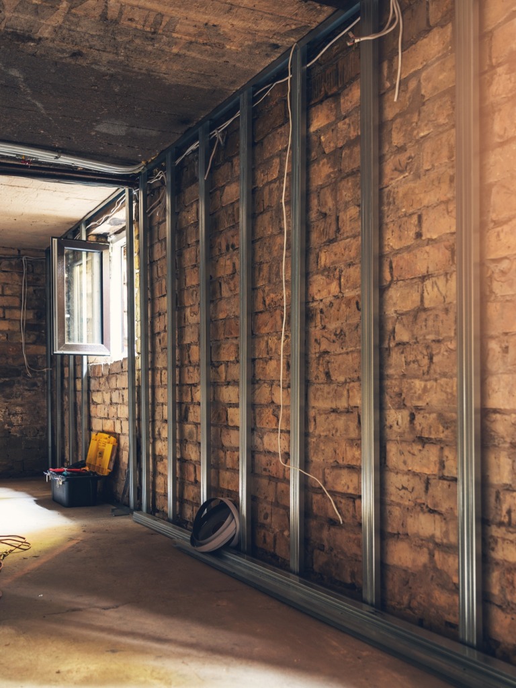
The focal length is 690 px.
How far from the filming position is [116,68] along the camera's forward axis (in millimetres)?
3846

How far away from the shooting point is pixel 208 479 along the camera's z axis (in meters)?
4.41

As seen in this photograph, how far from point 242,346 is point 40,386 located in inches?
214

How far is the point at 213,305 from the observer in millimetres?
4488

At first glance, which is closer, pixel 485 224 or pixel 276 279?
pixel 485 224

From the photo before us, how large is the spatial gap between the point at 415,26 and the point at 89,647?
2835 mm

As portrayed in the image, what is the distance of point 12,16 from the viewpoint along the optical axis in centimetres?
327

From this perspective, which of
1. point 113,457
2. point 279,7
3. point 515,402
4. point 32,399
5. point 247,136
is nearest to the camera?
point 515,402

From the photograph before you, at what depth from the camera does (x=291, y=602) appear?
315 centimetres

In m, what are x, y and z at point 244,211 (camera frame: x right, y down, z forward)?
(-0.08, -0.77, 3.99)

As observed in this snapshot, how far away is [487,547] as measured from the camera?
2.41m

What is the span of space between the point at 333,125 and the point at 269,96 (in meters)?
0.73

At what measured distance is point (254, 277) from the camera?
397 cm

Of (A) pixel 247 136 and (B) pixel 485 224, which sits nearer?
(B) pixel 485 224

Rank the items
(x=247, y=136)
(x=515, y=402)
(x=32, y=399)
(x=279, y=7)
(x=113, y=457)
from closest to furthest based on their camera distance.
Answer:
1. (x=515, y=402)
2. (x=279, y=7)
3. (x=247, y=136)
4. (x=113, y=457)
5. (x=32, y=399)

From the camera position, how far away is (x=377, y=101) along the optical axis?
2984 millimetres

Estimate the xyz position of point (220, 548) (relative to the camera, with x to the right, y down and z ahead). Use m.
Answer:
(-0.22, 1.18, 3.95)

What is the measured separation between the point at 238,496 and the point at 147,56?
2.55 meters

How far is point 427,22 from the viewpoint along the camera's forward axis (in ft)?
9.00

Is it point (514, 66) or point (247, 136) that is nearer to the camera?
point (514, 66)

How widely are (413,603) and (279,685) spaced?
69cm

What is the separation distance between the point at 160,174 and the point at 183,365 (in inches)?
60.1

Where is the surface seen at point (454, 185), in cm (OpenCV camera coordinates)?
(75, -60, 260)
